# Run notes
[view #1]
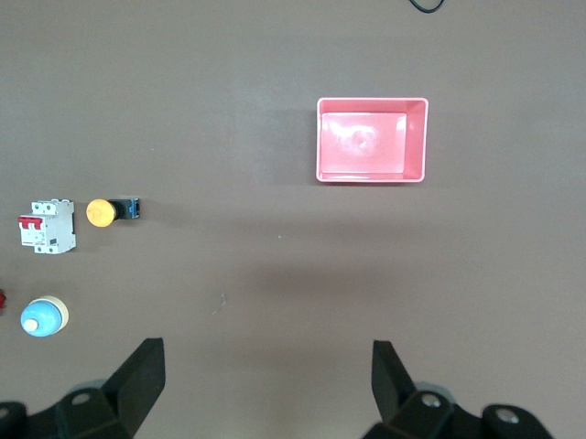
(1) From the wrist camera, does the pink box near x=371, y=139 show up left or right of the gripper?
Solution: The answer is right.
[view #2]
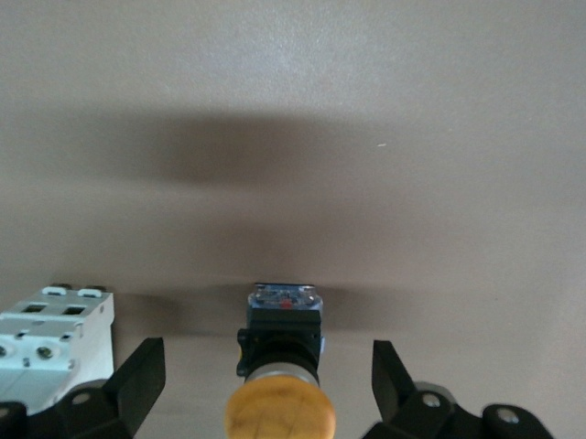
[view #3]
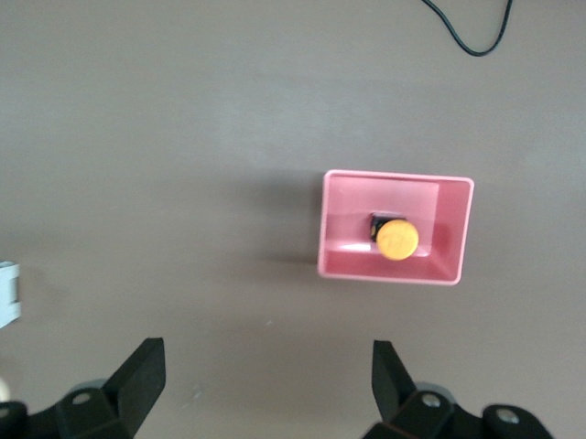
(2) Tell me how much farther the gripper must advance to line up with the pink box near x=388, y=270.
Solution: 21.6 cm more.
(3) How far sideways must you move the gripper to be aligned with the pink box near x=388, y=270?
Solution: Approximately 11.3 cm to the right.
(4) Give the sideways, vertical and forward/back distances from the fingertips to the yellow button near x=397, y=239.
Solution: Should be 10.9 cm to the right, 2.2 cm up and 17.7 cm forward.
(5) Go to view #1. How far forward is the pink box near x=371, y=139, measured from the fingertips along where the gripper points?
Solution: Approximately 38.6 cm.
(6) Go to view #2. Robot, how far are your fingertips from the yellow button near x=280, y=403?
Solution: I'd put it at 4.9 cm.
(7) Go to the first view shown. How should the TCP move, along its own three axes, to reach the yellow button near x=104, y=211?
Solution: Looks like 24.8 cm to the left, 3.6 cm up and 32.7 cm forward.
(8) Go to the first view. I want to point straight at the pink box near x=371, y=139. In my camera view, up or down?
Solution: Should be up.
